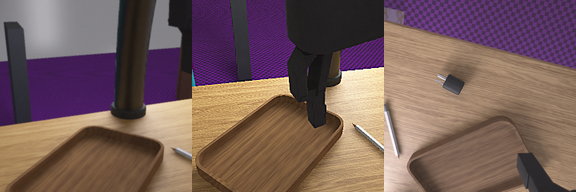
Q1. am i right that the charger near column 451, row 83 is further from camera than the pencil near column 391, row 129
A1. no

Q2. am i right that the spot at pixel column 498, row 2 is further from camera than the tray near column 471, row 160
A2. yes

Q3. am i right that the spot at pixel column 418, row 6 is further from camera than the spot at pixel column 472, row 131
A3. yes

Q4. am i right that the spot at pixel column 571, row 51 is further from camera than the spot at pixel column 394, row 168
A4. yes

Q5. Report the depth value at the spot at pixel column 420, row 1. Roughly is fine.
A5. about 107 cm

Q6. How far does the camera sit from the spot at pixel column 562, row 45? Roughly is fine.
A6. about 116 cm

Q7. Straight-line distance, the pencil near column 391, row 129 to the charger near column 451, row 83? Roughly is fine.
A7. about 18 cm

